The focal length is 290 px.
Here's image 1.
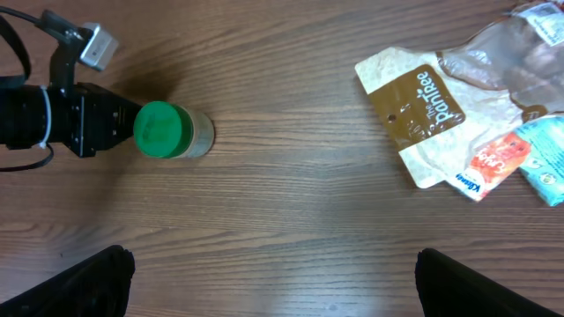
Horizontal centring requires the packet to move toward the left.
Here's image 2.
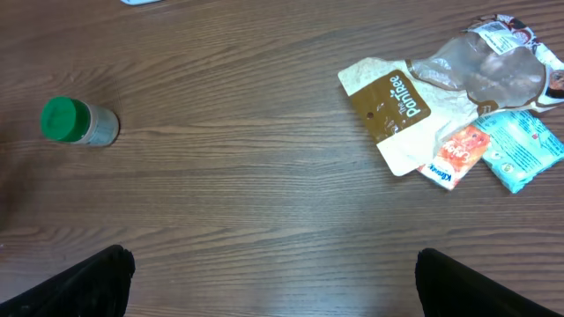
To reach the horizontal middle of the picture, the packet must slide left.
